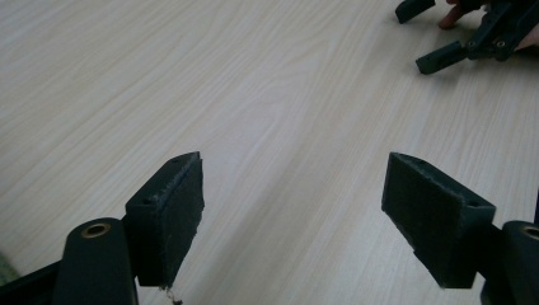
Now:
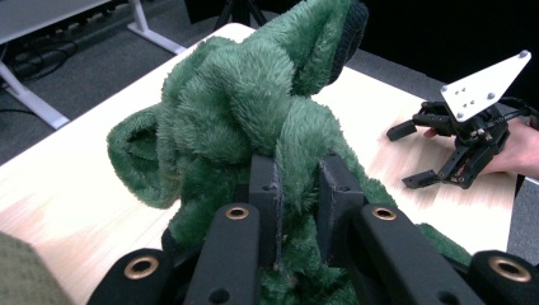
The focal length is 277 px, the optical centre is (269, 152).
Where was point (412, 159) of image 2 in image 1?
[427, 43]
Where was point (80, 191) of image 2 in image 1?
out of view
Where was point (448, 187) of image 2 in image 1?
[473, 70]
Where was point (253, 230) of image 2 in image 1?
on the gripper
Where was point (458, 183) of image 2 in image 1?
[493, 53]
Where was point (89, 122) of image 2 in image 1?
out of view
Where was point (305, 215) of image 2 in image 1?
moved
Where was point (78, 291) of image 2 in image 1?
out of view
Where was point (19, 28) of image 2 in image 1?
out of view
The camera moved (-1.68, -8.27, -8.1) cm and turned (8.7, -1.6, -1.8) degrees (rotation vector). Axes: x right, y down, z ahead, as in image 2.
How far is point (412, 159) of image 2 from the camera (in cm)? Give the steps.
In image 1: (427, 43)
Lens distortion: small
Without the rotation = (427, 43) rotated by (-8.7, 1.6, 1.8) degrees = (433, 93)
Disparity in y = 93 − 159 = -66 px
Pixels from centre = 93 − 152 = -59 px
Depth = (focal length × move down − pixels from centre × move ahead) ÷ disparity = (277 × (-8.27) − (-59) × (-8.1)) ÷ (-66) = (-2290.79 − 477.9) ÷ (-66) = -2768.69 ÷ (-66) = 41.9 cm
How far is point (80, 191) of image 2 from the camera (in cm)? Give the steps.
In image 1: out of view, so can't triangulate
Depth by eye ≈ 35.8 cm
